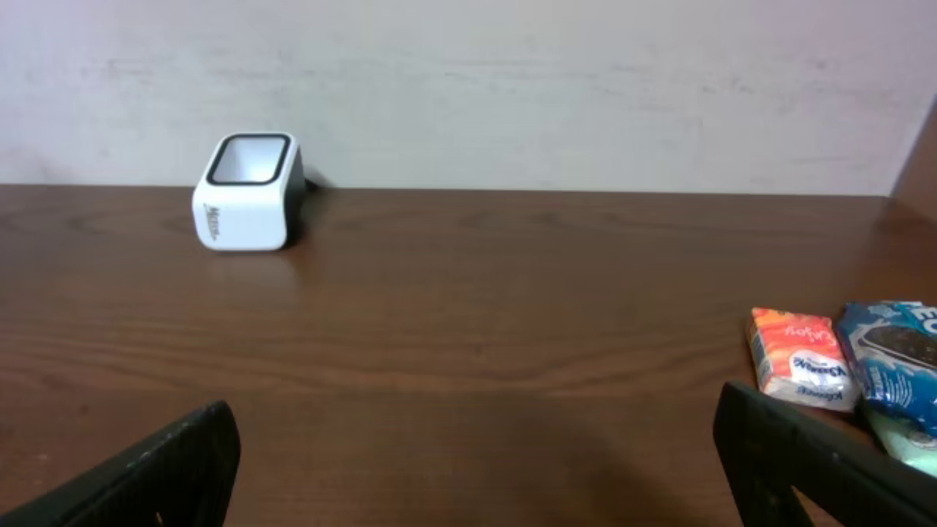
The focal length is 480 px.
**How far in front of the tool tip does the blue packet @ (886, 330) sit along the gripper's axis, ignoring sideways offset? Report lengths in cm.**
18.7 centimetres

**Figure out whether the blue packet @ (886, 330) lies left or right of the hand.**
right

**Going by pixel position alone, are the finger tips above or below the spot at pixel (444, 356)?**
below

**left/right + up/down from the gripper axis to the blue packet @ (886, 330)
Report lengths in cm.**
right by 27.0 centimetres and down by 9.4 centimetres

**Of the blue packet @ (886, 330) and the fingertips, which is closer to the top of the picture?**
the blue packet @ (886, 330)

